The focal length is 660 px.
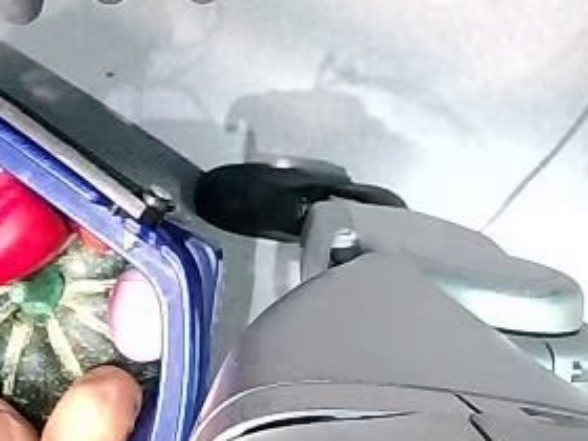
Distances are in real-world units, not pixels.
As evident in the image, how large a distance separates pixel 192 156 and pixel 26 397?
0.279 meters

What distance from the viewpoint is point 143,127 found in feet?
2.155

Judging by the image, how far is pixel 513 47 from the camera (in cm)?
64.8

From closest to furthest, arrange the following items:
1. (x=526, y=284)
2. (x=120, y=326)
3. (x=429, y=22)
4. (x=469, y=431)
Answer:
(x=469, y=431)
(x=526, y=284)
(x=120, y=326)
(x=429, y=22)

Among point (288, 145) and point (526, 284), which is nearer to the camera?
point (526, 284)

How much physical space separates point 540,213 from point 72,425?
1.459 feet

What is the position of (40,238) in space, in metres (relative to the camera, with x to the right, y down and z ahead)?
(-0.177, 0.014, 0.448)

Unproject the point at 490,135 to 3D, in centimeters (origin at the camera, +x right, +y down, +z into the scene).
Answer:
(17.3, -8.1, 65.5)

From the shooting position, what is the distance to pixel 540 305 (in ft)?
0.953

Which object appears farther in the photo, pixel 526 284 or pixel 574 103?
pixel 574 103

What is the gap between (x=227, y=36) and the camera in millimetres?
652

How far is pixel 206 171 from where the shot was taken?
2.123 feet

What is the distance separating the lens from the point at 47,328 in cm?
50.4

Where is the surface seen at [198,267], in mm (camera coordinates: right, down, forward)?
(-45, 22, 318)

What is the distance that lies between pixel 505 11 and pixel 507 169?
14.3 centimetres

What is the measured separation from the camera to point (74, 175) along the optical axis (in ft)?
1.021

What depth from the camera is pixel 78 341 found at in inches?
20.04

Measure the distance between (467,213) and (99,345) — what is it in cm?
35.5

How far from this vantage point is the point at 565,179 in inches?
25.86

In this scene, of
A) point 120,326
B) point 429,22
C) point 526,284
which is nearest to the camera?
point 526,284

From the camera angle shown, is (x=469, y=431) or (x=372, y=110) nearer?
(x=469, y=431)

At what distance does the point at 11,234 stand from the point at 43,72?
282 mm

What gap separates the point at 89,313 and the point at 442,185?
13.59 inches
